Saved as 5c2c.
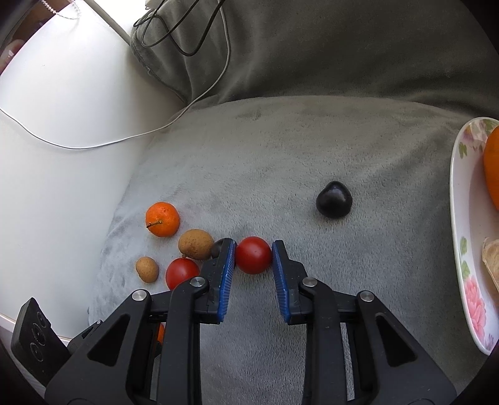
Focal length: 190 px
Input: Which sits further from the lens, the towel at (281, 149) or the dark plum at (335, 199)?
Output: Farther: the towel
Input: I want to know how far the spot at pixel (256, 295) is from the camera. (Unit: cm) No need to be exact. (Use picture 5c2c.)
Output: It's roughly 12 centimetres from the lens.
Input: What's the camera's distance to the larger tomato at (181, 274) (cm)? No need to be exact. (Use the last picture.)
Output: Roughly 14 centimetres from the viewpoint.
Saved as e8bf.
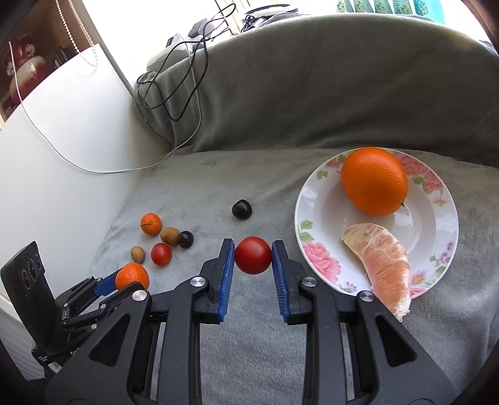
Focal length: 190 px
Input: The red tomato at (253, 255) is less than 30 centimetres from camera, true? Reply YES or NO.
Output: YES
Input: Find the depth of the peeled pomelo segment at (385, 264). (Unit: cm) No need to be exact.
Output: Close to 12 centimetres.
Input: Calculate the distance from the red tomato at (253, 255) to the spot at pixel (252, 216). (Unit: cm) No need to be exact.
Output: I get 12 centimetres.
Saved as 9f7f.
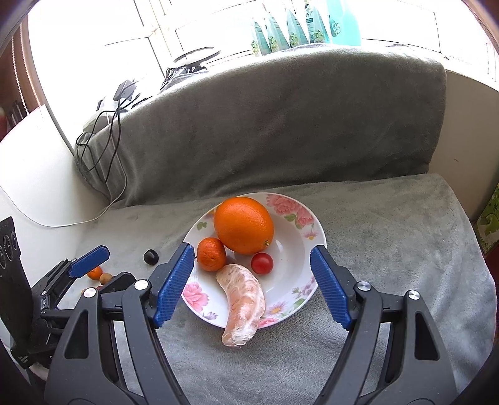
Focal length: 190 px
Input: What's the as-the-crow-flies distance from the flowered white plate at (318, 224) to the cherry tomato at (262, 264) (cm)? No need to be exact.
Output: I'd say 7 centimetres.
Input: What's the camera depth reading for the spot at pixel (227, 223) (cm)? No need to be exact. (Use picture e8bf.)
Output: Close to 25 centimetres.
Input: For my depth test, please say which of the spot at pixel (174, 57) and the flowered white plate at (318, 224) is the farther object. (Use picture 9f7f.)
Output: The spot at pixel (174, 57) is the farther one.
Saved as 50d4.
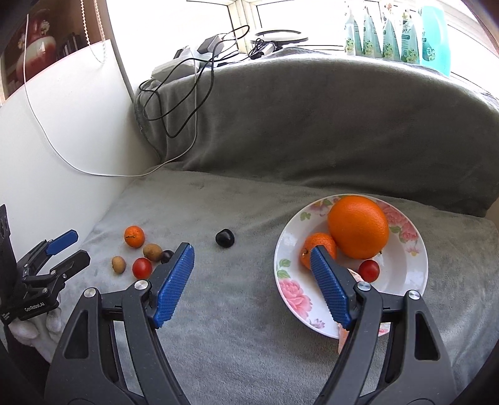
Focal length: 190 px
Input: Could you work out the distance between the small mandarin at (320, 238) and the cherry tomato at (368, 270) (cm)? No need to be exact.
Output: 6 centimetres or so.
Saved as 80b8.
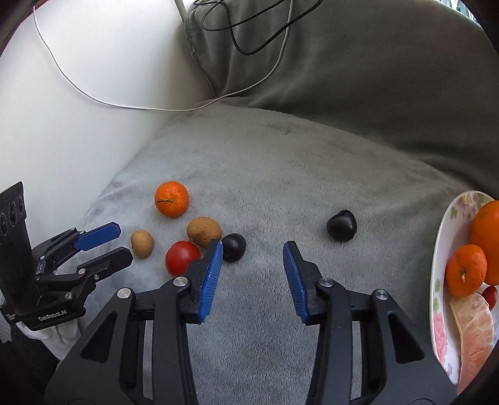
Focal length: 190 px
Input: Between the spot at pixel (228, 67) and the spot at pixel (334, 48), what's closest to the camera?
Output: Should be the spot at pixel (334, 48).
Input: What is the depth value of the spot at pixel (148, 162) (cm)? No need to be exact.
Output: 27 centimetres from the camera.
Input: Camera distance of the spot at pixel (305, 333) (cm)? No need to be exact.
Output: Depth: 10 centimetres.
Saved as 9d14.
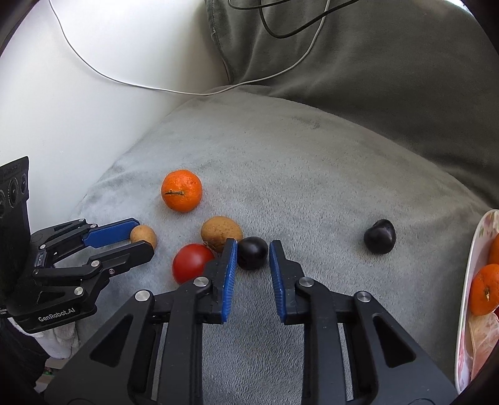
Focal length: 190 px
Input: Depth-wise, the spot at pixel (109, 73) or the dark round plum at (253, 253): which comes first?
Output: The dark round plum at (253, 253), by the look of it.
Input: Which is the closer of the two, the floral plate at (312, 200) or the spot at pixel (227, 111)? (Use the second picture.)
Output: The floral plate at (312, 200) is closer.
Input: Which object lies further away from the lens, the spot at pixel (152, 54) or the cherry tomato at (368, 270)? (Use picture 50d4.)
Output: The spot at pixel (152, 54) is further away.
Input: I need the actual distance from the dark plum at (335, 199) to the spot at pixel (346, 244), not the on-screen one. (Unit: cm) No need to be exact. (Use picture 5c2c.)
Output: Approximately 3 centimetres.
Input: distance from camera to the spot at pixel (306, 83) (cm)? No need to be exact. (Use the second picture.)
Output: Somewhere near 23 centimetres.
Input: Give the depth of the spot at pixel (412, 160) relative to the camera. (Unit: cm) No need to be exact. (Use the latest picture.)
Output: Maybe 15 centimetres.
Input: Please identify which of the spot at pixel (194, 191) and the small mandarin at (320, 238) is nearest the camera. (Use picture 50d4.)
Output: the small mandarin at (320, 238)
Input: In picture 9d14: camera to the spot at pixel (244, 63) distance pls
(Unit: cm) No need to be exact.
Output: About 27 centimetres.
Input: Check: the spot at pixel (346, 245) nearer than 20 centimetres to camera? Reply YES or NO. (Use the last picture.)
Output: YES
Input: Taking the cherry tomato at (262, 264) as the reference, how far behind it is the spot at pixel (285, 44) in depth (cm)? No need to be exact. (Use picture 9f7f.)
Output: by 25 centimetres
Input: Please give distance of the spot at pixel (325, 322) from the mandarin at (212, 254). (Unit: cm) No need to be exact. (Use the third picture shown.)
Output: Close to 14 centimetres.
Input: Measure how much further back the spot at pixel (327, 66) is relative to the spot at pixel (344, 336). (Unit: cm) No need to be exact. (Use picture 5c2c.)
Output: The spot at pixel (327, 66) sits 8 centimetres further back.
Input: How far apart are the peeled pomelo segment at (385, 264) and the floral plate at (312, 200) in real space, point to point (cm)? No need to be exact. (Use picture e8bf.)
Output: The distance is about 10 centimetres.
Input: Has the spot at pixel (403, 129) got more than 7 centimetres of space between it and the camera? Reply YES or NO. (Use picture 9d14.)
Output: YES
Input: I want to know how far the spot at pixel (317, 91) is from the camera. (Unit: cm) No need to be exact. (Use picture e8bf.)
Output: Depth: 23 centimetres.
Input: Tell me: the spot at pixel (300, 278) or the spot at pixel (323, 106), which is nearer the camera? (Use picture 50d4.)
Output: The spot at pixel (300, 278) is nearer the lens.
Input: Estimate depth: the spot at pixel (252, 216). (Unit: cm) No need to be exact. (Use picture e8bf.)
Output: 24 centimetres from the camera.
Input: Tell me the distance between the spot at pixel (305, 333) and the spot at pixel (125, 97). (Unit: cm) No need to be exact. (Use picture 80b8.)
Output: It comes to 39 centimetres.
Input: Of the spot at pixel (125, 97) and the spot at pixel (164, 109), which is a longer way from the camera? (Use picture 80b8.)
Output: The spot at pixel (164, 109) is more distant.
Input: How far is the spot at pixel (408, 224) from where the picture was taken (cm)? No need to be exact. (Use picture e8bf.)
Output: 15 centimetres or so.
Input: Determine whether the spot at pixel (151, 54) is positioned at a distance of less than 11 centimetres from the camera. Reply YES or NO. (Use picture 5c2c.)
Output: NO
